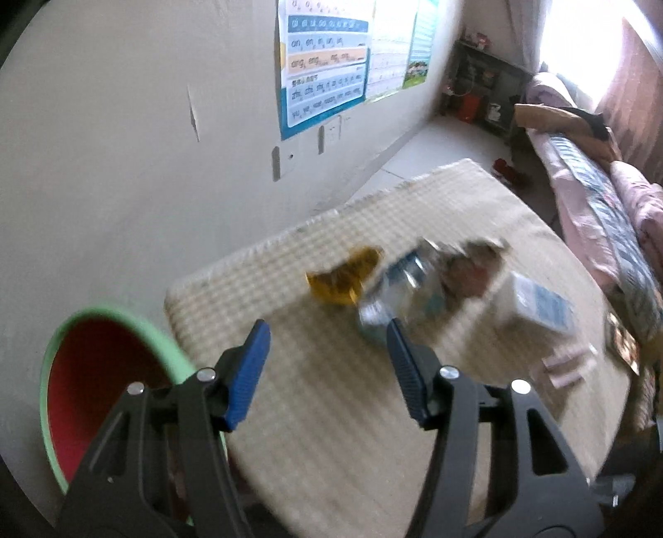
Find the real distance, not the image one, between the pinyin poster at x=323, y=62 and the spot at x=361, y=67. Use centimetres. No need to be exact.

20

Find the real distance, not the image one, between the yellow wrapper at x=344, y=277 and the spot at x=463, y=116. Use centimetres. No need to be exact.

232

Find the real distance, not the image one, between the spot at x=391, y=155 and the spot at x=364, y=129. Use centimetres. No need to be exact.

44

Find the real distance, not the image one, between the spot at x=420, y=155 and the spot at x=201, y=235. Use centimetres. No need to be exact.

125

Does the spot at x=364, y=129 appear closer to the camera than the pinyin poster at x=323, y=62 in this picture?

no

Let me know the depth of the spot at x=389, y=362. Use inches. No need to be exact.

8

